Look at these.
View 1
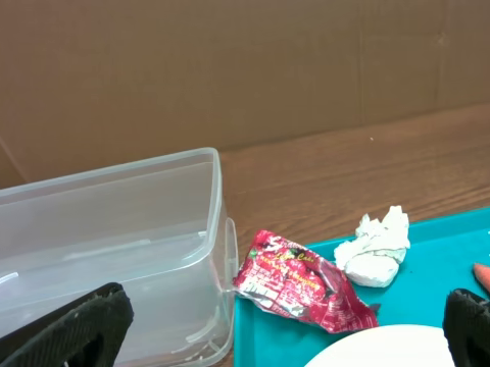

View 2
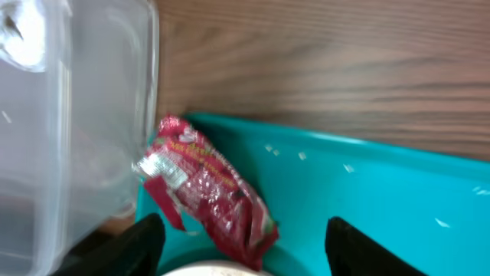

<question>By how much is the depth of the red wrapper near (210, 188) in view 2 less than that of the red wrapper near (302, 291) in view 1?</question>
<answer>9.2 centimetres</answer>
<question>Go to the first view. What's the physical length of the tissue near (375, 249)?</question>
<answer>7.9 centimetres</answer>
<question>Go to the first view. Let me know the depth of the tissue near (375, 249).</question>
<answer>29.0 centimetres</answer>
